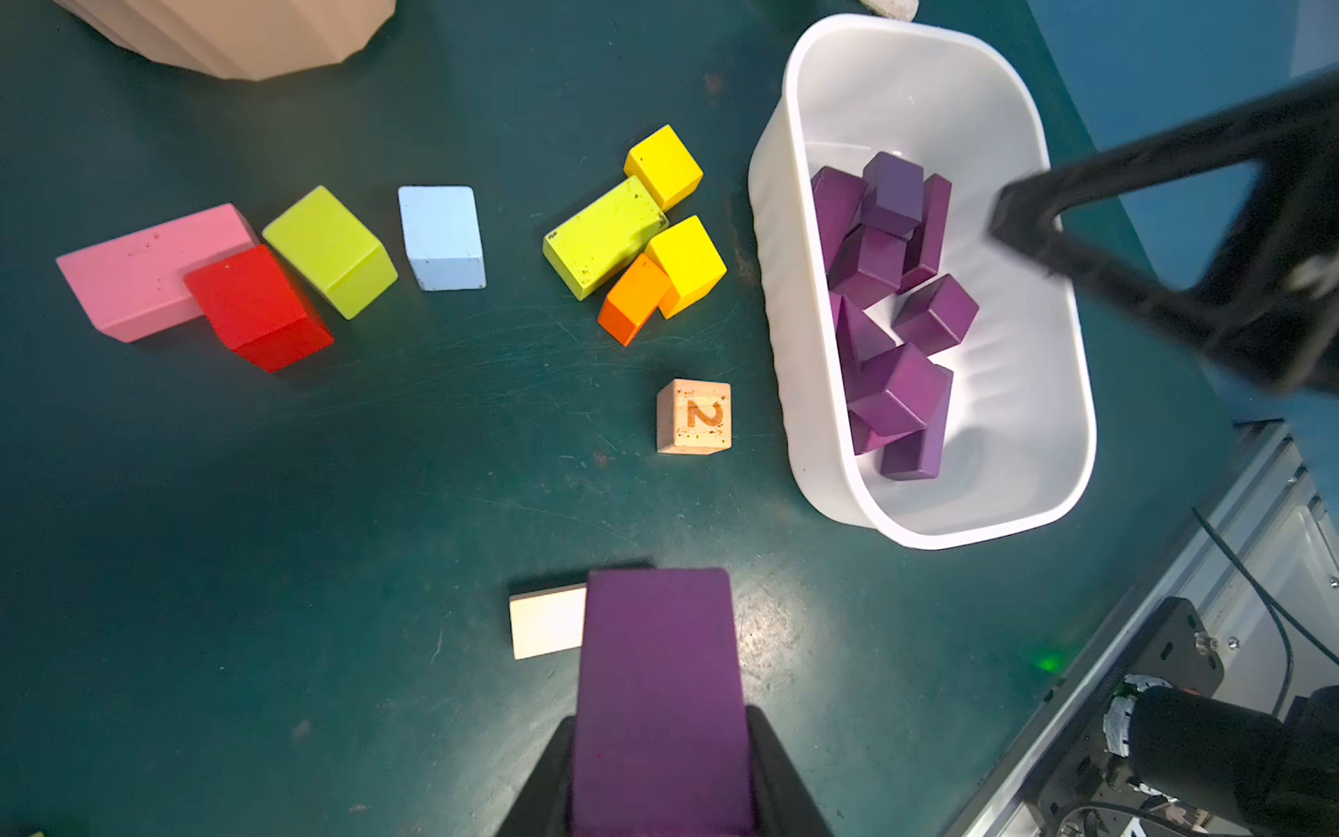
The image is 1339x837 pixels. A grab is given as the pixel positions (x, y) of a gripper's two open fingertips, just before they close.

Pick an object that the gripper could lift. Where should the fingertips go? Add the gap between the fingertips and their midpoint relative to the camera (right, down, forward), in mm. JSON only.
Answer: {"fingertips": [[623, 246], [679, 337]], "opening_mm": 53, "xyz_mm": [-4, -79, 244]}

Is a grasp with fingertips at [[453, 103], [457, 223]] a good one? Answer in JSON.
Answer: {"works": false, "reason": "finger_hits_object"}

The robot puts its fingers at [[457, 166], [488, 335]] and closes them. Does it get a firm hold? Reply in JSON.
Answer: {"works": true}

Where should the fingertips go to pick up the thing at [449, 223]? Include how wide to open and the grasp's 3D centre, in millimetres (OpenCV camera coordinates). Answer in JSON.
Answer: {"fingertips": [[430, 329], [469, 177]], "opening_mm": 72, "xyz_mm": [-97, -88, 217]}

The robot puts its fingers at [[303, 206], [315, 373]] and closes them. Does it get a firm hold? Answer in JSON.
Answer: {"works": true}

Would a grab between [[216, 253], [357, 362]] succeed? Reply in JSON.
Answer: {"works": true}

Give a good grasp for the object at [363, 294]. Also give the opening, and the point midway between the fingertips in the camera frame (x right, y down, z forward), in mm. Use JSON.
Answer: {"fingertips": [[280, 206], [322, 387]], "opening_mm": 75, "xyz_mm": [-152, -63, 198]}

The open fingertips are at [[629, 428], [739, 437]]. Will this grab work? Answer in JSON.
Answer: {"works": true}

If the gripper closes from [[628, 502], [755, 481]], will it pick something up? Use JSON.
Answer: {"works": false, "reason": "misses"}

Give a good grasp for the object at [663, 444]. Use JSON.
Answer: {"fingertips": [[656, 377], [713, 463]]}

